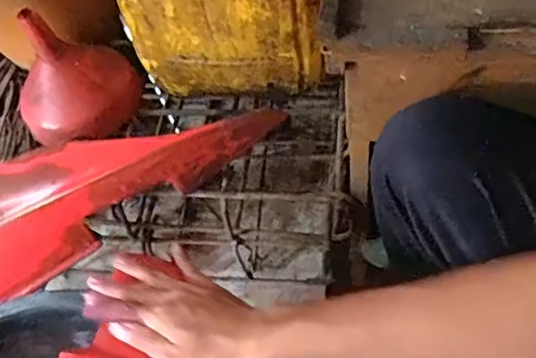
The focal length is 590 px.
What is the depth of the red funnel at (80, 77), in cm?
69.2
